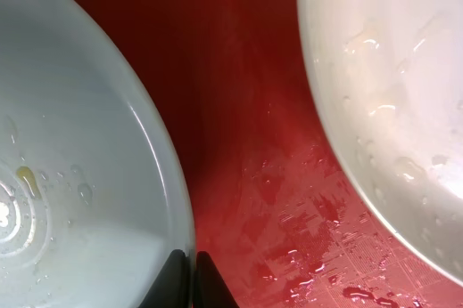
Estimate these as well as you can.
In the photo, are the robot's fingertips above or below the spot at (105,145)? below
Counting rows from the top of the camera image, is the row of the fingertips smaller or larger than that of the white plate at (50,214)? larger
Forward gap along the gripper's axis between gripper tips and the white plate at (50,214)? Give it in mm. about 25 millimeters
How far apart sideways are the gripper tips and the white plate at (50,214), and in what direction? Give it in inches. left 2.2 inches
